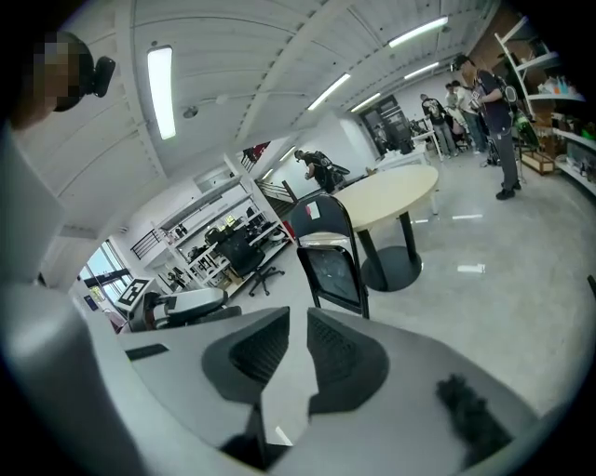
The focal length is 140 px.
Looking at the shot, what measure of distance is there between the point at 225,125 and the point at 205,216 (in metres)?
6.491

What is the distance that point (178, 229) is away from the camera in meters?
1.999

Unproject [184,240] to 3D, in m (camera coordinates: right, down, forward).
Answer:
(-2.004, -0.017, 2.018)

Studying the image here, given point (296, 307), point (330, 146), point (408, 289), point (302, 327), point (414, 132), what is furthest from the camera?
point (330, 146)

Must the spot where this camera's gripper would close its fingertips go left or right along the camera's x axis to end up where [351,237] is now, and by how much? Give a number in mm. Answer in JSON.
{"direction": "right", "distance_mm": 207}

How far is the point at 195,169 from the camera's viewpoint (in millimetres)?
2402

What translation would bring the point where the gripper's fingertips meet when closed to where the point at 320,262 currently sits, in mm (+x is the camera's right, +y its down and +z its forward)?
(117, 67, 672)

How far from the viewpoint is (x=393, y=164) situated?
4.323 feet

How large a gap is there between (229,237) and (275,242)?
1062 mm

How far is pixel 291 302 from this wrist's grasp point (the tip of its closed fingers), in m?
1.607

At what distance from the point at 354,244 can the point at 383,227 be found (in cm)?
151.6

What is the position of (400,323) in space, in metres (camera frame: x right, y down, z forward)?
(0.653, 0.543, 0.729)

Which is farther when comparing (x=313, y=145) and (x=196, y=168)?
(x=313, y=145)

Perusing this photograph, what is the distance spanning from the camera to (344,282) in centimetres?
68.5

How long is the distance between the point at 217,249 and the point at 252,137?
309.3cm

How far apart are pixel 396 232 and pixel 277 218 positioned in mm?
2318

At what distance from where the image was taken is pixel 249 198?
3.160m

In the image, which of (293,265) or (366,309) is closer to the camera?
(366,309)

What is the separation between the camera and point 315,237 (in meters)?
0.764

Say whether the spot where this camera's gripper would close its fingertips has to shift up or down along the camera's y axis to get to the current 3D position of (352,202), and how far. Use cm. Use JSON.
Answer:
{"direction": "up", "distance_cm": 31.0}

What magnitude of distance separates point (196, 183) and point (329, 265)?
9.911 metres

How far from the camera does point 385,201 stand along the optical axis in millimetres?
611

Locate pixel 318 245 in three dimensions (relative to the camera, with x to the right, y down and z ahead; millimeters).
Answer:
(87, 24, 724)

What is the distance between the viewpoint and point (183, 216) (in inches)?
88.31

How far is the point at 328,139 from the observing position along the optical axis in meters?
4.469

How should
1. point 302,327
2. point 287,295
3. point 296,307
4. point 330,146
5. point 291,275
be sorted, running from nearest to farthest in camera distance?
point 302,327, point 296,307, point 287,295, point 291,275, point 330,146

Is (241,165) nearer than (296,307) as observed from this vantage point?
No
